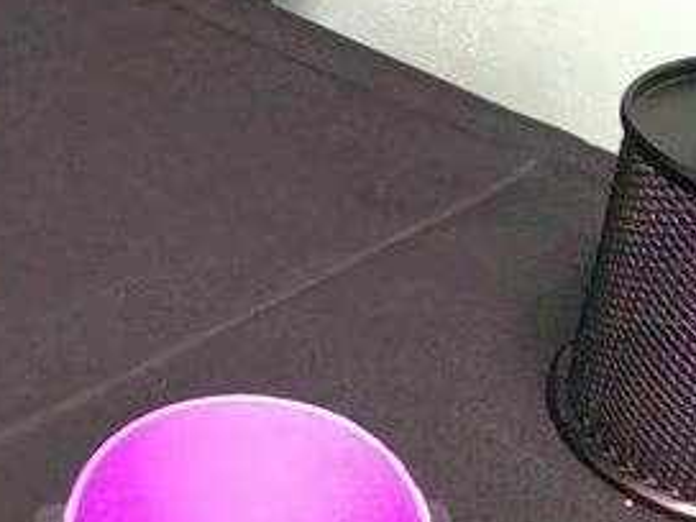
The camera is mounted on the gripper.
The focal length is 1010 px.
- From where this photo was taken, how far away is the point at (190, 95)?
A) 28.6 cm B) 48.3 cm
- B)
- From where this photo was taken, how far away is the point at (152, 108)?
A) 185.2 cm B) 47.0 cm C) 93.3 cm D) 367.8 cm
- B)
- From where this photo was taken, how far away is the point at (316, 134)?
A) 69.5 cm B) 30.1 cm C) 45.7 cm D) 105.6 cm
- C)
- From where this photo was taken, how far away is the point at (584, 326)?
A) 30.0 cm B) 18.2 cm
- A)
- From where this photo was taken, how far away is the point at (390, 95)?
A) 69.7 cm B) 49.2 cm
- B)
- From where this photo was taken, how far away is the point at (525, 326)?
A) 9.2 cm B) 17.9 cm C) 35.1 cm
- C)
